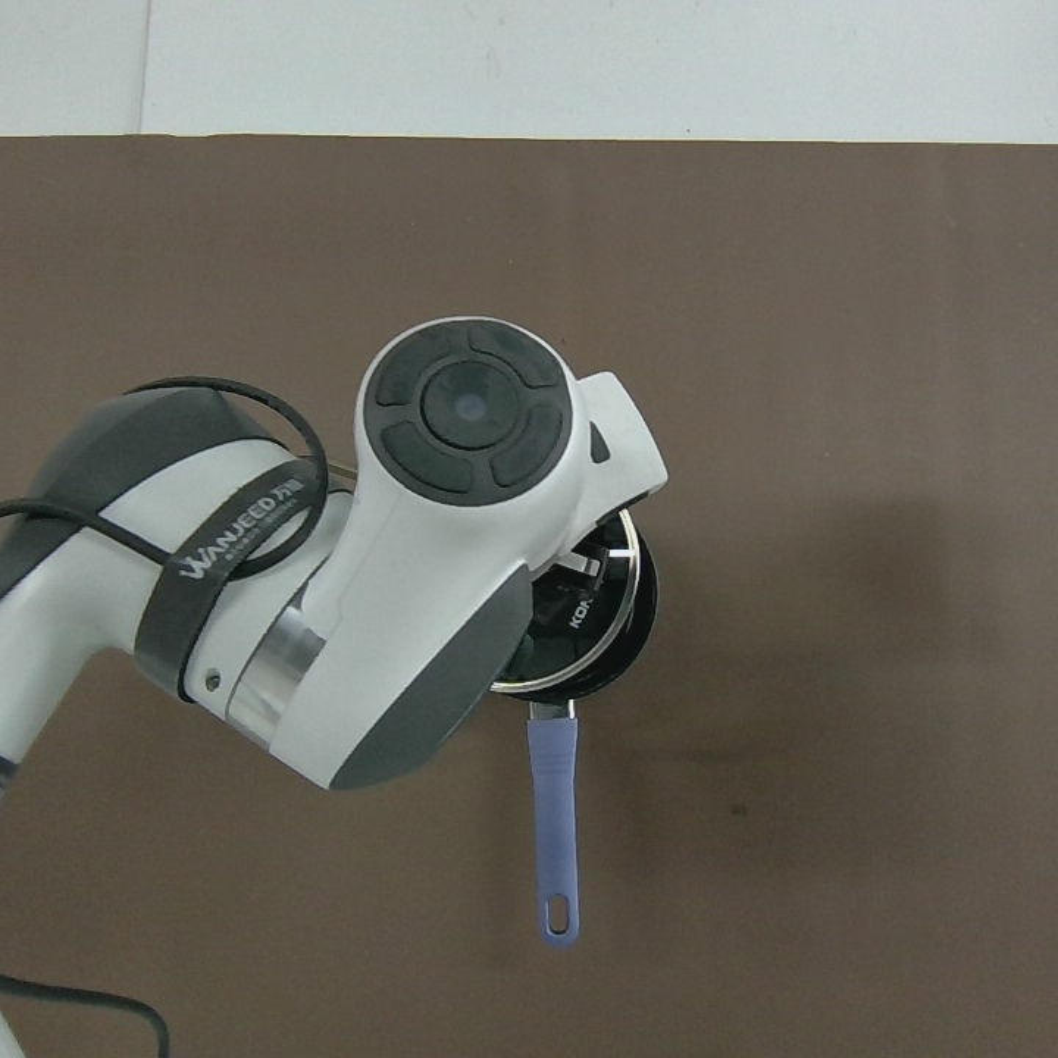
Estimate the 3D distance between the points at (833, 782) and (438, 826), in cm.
33.6
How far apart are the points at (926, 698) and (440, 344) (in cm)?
66.3
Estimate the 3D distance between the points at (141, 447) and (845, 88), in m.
0.81
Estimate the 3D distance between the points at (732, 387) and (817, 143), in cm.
24.9
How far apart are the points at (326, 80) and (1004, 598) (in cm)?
77.6
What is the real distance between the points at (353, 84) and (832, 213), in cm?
46.1
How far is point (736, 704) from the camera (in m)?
0.86
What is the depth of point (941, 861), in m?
0.85
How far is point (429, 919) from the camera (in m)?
0.84
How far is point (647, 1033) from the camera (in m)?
0.82
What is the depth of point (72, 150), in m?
0.93
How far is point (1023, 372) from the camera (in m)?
0.90
